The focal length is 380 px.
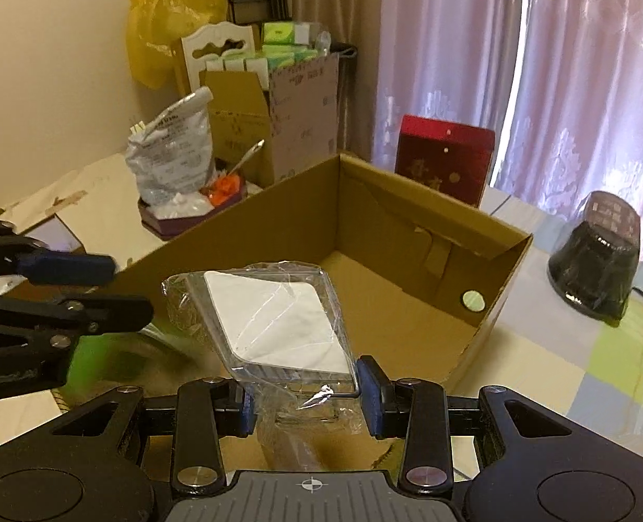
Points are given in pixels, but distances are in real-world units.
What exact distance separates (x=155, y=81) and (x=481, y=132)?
1.230 meters

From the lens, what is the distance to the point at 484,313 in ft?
1.187

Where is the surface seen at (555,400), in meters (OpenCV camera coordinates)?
(0.225, 0.131, 0.308)

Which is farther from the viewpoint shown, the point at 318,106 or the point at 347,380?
the point at 318,106

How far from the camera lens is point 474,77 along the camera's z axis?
1.246 m

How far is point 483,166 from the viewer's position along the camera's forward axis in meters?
0.388

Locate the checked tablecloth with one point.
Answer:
(626,358)

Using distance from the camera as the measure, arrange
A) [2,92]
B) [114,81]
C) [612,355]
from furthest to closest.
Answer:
[114,81] > [2,92] > [612,355]

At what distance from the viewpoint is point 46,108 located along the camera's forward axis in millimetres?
1055

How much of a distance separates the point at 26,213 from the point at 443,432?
144.3 centimetres

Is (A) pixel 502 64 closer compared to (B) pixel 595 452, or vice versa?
(B) pixel 595 452

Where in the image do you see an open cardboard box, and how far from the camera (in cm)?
[422,207], 34.6 cm

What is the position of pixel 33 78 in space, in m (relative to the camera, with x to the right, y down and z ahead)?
(-0.979, -0.637, 0.957)

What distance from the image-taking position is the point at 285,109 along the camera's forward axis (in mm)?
1052

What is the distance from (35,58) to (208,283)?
1399mm

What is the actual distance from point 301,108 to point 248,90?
0.199m

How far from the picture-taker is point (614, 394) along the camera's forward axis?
0.302 metres

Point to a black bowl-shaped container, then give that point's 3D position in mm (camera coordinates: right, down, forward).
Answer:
[595, 244], at (319, -22, 373)

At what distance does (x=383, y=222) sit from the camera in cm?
39.1

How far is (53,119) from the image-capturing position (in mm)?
1094
